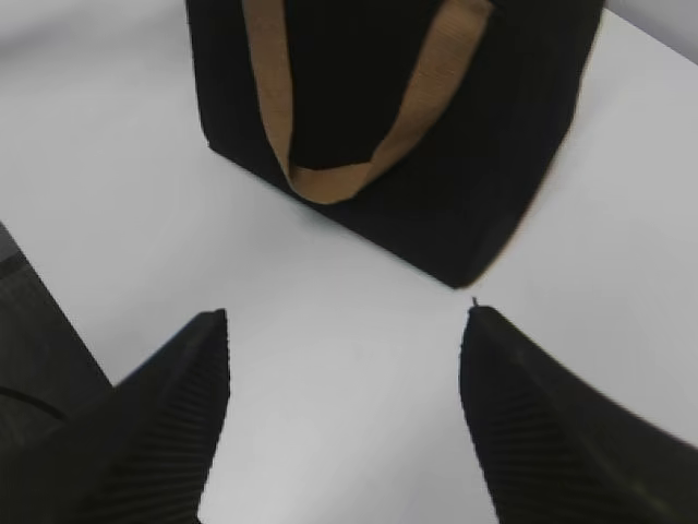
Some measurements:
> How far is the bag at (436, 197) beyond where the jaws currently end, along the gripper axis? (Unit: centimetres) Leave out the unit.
21.5
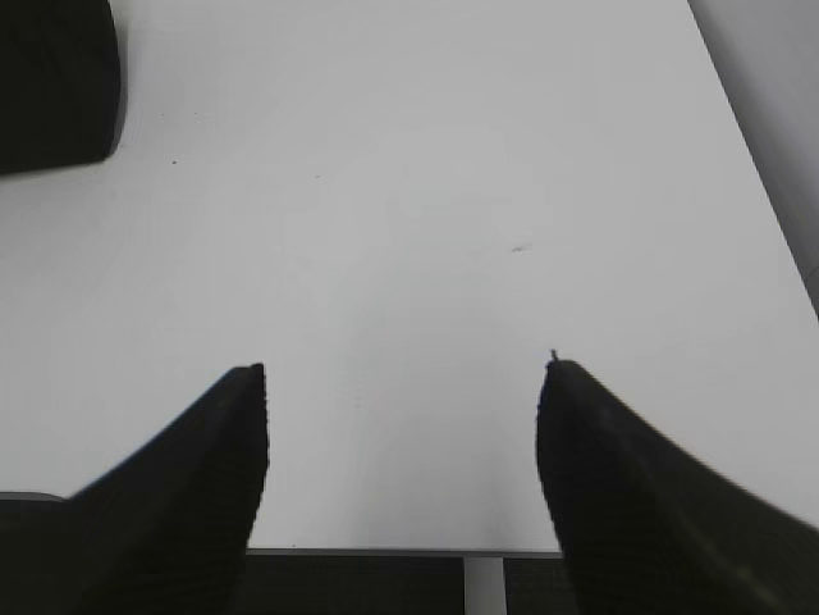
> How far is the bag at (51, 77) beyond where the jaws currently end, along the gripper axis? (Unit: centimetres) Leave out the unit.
29.8
